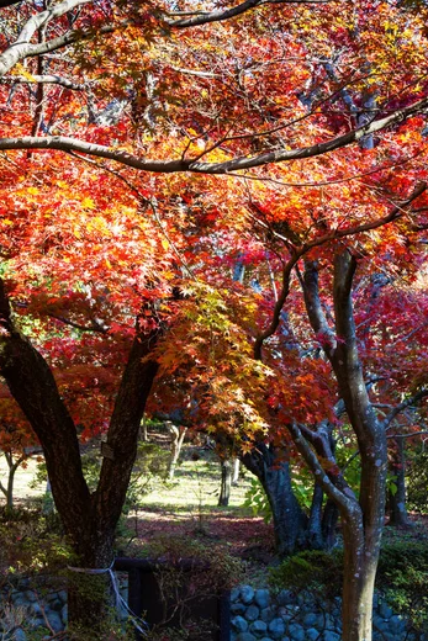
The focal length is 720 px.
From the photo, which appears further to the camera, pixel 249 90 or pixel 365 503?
pixel 365 503

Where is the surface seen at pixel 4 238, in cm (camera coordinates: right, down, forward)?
(-155, -61, 532)

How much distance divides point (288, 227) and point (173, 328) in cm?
132

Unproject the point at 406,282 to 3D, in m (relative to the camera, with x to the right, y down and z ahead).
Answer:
(1.91, -0.37, 7.20)

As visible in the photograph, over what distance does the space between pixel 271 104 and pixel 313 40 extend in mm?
973

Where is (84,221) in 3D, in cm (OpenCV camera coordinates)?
(-93, -71, 517)

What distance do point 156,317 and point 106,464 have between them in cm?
151

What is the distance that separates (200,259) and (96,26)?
3.38 metres

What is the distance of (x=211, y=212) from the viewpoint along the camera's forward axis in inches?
235

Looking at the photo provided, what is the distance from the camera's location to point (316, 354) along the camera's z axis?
31.1 ft

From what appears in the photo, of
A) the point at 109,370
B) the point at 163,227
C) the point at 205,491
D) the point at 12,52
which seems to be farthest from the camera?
the point at 205,491

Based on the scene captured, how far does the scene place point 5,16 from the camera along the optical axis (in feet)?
18.0

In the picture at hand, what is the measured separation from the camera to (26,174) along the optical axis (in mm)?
5368

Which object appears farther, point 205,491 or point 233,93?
point 205,491

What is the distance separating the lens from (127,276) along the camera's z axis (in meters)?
5.54

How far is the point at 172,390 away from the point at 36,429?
1.64m

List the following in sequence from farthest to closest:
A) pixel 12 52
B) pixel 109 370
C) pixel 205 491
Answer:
pixel 205 491
pixel 109 370
pixel 12 52

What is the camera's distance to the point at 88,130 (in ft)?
19.1

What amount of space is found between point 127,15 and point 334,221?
224 centimetres

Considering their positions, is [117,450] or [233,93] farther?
[117,450]

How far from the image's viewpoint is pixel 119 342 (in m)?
7.68

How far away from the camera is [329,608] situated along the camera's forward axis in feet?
26.0

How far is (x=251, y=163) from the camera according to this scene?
11.9ft
